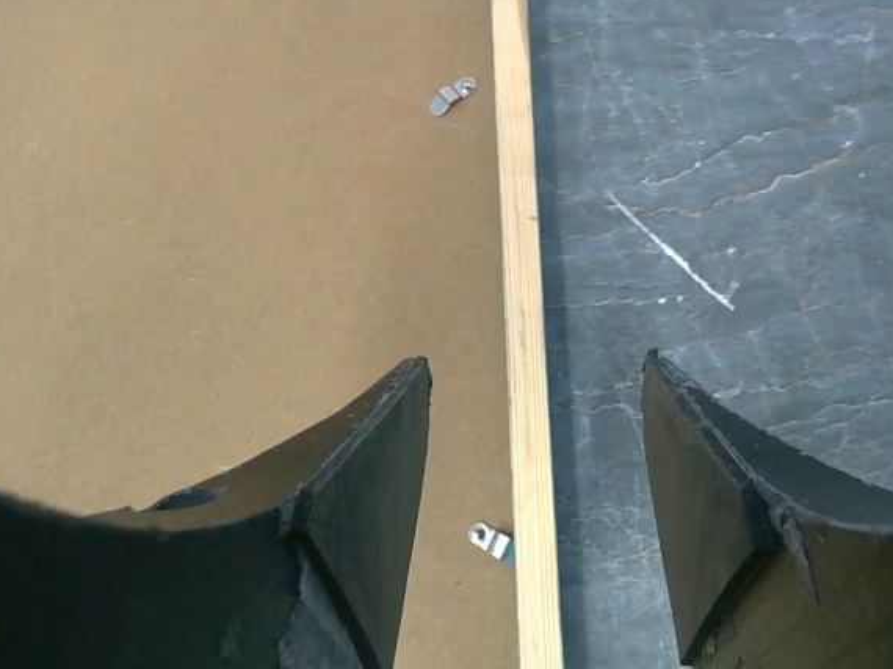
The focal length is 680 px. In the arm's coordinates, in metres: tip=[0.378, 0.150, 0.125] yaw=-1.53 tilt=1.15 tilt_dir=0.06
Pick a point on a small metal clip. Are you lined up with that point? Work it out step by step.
Small metal clip: at (450, 93)
Where the gripper would land if lowered straight down: (549, 414)
Gap right in the image ≈ -0.042 m
Gap up in the image ≈ 0.135 m
Image right, in the arm's axes = (cos(yaw), sin(yaw)) = (cos(-1.53), sin(-1.53)) = (0.041, -0.999)
Image up, in the arm's axes = (-sin(yaw), cos(yaw)) = (0.999, 0.041)
Move = gap right × image right + gap up × image up = -0.042 × (0.041, -0.999) + 0.135 × (0.999, 0.041) = (0.133, 0.047) m
Goal = tip + move = (0.378, 0.150) + (0.133, 0.047) = (0.511, 0.197) m
Distance to move = √(0.133² + 0.047²) = 0.141 m
Lined up (within 0.02 m)? 0.141 ≥ 0.02, so no
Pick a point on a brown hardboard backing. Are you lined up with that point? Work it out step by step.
Brown hardboard backing: at (191, 207)
Where the gripper would land if lowered straight down: (549, 414)
Gap right in the image ≈ -0.151 m
Gap up in the image ≈ 0.087 m
Image right, in the arm's axes = (cos(yaw), sin(yaw)) = (cos(-1.53), sin(-1.53)) = (0.041, -0.999)
Image up, in the arm's axes = (-sin(yaw), cos(yaw)) = (0.999, 0.041)
Move = gap right × image right + gap up × image up = -0.151 × (0.041, -0.999) + 0.087 × (0.999, 0.041) = (0.081, 0.154) m
Goal = tip + move = (0.378, 0.150) + (0.081, 0.154) = (0.459, 0.304) m
Distance to move = √(0.081² + 0.154²) = 0.174 m
Lined up (within 0.02 m)? 0.174 ≥ 0.02, so no
